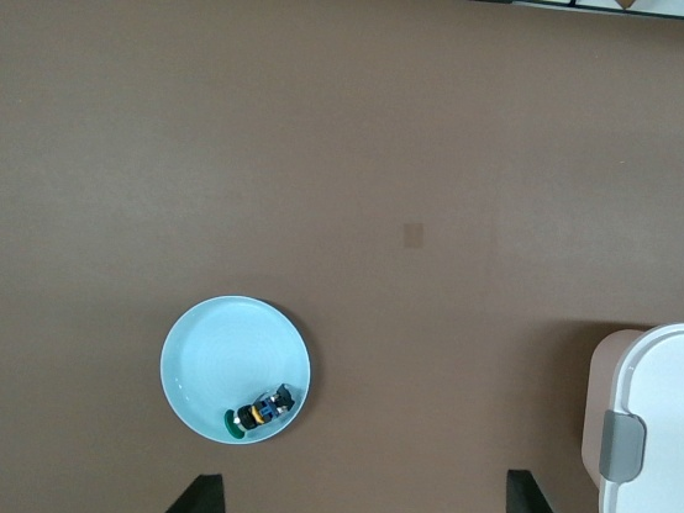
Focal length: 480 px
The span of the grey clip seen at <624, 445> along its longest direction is three inches.
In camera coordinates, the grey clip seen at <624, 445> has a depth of seventeen inches.
